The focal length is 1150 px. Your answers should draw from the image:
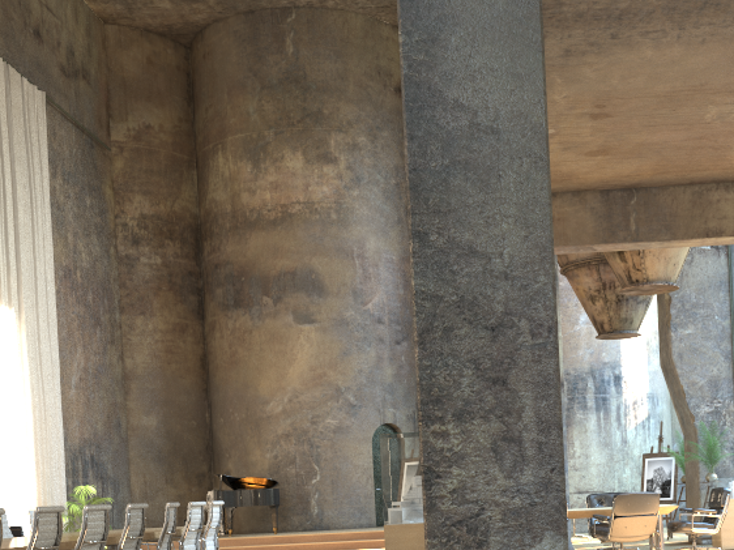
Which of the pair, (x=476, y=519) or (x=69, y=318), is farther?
(x=69, y=318)

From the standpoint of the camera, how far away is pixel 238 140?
1042 inches

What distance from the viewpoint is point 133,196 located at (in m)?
26.8

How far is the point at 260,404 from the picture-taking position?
25287 millimetres

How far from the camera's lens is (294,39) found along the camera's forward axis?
86.8 ft

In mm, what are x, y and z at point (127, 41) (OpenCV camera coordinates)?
(-5163, -4936, 27429)

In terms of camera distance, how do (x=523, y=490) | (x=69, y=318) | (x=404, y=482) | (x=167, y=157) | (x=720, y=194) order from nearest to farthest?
(x=523, y=490) < (x=720, y=194) < (x=69, y=318) < (x=167, y=157) < (x=404, y=482)

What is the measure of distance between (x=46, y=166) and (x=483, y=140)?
783 inches

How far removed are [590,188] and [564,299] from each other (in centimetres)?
1355

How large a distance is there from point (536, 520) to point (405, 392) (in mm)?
22480

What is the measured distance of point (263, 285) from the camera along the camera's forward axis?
25.7 meters

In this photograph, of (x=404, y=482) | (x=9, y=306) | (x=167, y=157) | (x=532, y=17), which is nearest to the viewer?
(x=532, y=17)

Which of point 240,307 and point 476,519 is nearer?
point 476,519

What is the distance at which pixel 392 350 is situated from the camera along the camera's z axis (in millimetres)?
25799

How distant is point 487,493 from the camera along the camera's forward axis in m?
3.49

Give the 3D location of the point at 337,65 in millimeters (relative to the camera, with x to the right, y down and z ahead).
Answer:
(-574, -4387, 26477)

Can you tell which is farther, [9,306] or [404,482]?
[404,482]

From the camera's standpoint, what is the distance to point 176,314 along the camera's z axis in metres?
26.8

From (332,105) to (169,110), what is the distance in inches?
156

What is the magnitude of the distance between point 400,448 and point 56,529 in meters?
36.0

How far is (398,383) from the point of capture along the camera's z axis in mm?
25756

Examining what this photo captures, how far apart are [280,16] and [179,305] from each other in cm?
657

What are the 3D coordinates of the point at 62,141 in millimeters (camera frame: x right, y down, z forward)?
(-5831, -2439, 23913)
